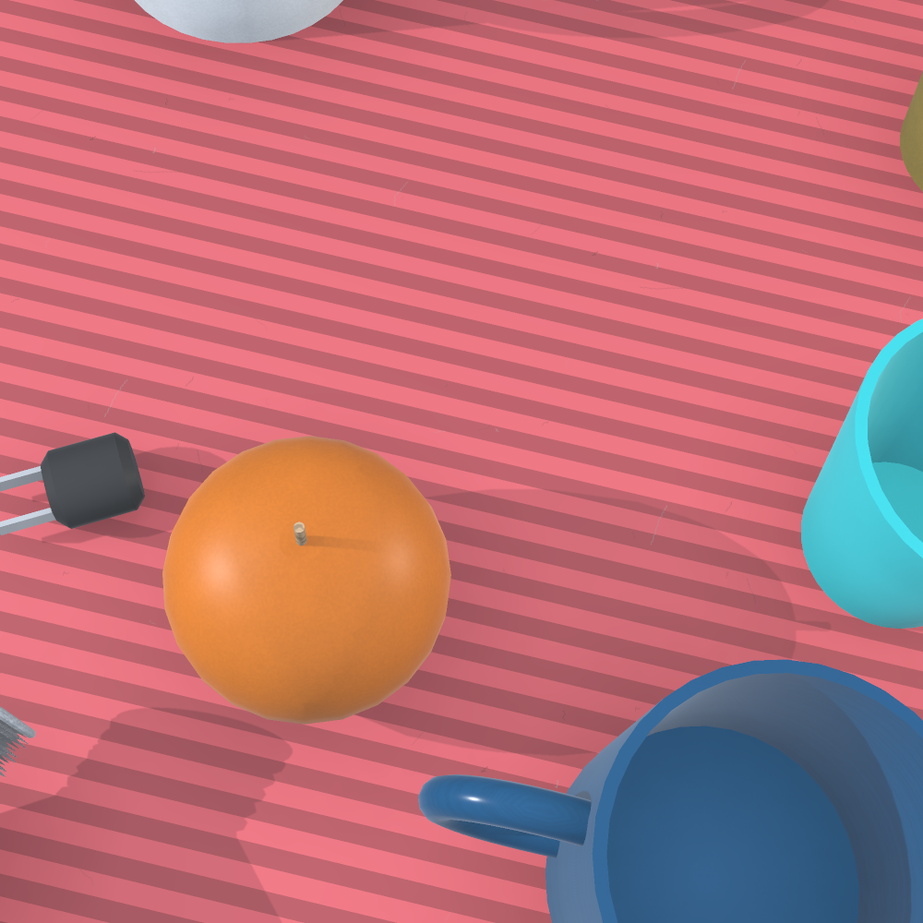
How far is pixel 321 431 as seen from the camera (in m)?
0.378

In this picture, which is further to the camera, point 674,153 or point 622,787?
point 674,153

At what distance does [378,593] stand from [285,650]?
2.5 cm

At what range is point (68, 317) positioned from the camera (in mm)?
385

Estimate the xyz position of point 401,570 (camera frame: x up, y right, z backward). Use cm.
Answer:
(-2.6, -1.4, -30.3)

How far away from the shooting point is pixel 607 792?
269 mm

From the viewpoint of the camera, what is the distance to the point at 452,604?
0.362 metres

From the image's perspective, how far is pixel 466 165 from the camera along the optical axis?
0.413 meters

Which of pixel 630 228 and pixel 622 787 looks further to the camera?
pixel 630 228

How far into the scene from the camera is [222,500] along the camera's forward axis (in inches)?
12.00

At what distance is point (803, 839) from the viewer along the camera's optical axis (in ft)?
1.120

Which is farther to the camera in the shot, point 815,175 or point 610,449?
point 815,175

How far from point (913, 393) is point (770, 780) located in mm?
111

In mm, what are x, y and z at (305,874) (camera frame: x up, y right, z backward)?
(-108, -41, -334)

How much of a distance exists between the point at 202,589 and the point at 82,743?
75mm

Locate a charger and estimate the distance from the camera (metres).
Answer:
(81, 484), 0.348 metres

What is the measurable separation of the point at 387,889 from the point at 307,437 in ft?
0.392

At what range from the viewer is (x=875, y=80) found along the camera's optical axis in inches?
17.11
